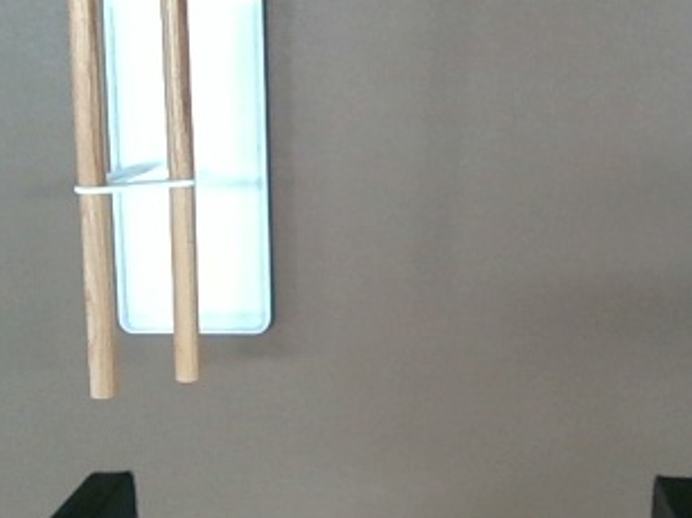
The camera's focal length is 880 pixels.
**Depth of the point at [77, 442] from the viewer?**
around 0.668 m

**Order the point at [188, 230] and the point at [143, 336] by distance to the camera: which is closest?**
the point at [188, 230]

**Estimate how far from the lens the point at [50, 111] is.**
around 0.623 m

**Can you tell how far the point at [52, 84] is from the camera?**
around 0.619 m

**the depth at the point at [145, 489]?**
around 0.670 m

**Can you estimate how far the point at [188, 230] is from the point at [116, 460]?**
around 0.221 m

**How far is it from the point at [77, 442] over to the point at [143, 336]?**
around 0.094 m

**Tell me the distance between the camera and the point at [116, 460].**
around 0.668 m

